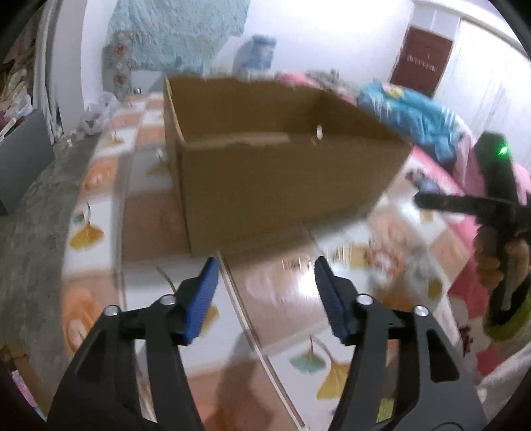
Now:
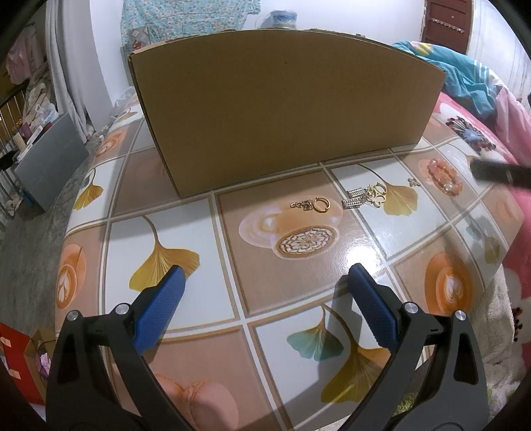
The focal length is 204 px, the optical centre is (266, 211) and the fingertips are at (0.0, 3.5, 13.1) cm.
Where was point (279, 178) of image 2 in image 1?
[271, 239]
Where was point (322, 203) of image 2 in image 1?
[304, 261]
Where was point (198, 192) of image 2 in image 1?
[206, 251]
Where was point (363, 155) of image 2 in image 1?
[335, 215]
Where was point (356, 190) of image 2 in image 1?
[329, 249]
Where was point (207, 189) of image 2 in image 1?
[215, 247]
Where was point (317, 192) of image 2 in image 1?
[300, 251]
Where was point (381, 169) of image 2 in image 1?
[348, 229]
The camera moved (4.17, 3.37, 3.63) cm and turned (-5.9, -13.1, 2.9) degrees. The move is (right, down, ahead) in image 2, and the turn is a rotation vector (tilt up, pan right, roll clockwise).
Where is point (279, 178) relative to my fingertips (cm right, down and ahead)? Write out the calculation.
Same point in image 1: (271, 239)
Lens distortion: small
Corrected for the turn = (271, 239) rotated by (5.9, 13.1, -2.9) degrees = (319, 217)
Disparity in x = 319 − 279 = 40 px
Pixels from centre = 319 − 266 = 53 px
Depth = (focal length × move right − pixels from centre × move ahead) / disparity = (204 × 4.17 − 53 × 3.63) / 40 = (850.68 − 192.39) / 40 = 658.29 / 40 = 16.5 cm
Right of the camera = (x − centre x) × depth / focal length = (279 − 266) × 16.5 / 204 = 1.1 cm
Down from the camera = (y − centre y) × depth / focal length = (178 − 211) × 16.5 / 204 = -2.7 cm
Offset = (right, down, depth) − fingertips = (1.1, -2.7, 16.5) − (0.0, 3.5, 13.1) = (1.1, -6.2, 3.4) cm
Between the fingers? no
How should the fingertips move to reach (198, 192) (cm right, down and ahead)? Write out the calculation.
Same point in image 1: (206, 251)
Lens distortion: small
Corrected for the turn = (206, 251) rotated by (5.9, 13.1, -2.9) degrees = (256, 230)
Disparity in x = 256 − 198 = 58 px
Pixels from centre = 256 − 266 = -10 px
Depth = (focal length × move right − pixels from centre × move ahead) / disparity = (204 × 4.17 − (-10) × 3.63) / 58 = (850.68 − (-36.3)) / 58 = 886.98 / 58 = 15.3 cm
Right of the camera ≈ -5.4 cm
Down from the camera ≈ -1.5 cm
Offset = (right, down, depth) − fingertips = (-5.4, -1.5, 15.3) − (0.0, 3.5, 13.1) = (-5.4, -5.0, 2.2) cm
Between the fingers? no
